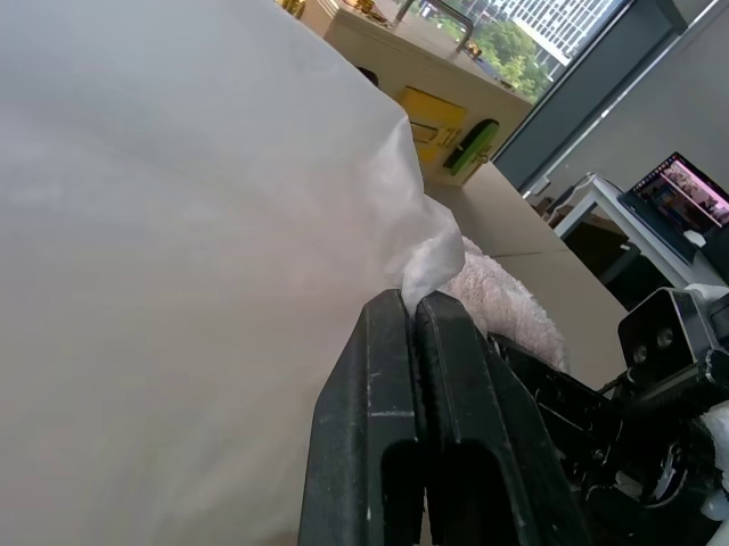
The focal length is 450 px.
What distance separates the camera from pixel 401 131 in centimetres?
12.4

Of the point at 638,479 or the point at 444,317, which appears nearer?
the point at 444,317

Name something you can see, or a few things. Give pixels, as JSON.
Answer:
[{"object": "open laptop", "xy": [680, 188]}]

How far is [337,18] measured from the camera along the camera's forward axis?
0.317 m

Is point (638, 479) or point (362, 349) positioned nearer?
point (362, 349)

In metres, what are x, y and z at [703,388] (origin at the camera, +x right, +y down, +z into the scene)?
(0.100, 0.033, 0.130)

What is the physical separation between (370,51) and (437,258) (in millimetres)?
296

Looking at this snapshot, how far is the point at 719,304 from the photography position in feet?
0.509

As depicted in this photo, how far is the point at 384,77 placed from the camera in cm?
36.5

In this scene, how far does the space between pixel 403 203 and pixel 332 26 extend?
10.50 inches

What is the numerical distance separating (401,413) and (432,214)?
0.063 meters

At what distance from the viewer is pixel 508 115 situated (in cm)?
51.0

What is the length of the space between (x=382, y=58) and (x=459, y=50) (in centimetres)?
12.9

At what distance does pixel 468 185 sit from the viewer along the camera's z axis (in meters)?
0.549

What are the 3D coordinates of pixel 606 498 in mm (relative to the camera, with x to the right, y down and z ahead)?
(72, 67, 132)

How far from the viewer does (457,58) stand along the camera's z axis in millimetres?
414

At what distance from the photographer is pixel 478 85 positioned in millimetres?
437

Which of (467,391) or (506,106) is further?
(506,106)
